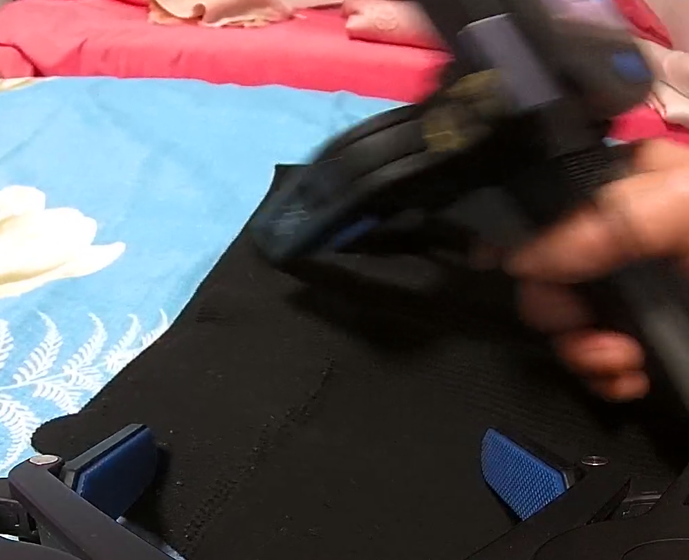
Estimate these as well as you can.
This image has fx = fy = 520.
shallower of the spot at <144, 91> and the spot at <49, 29>: the spot at <144, 91>
line length the spot at <144, 91> to the spot at <12, 254>: 27 centimeters
nearer to lens (the spot at <302, 333> / the spot at <12, 254>): the spot at <302, 333>
depth to the spot at <261, 455>: 15 centimeters
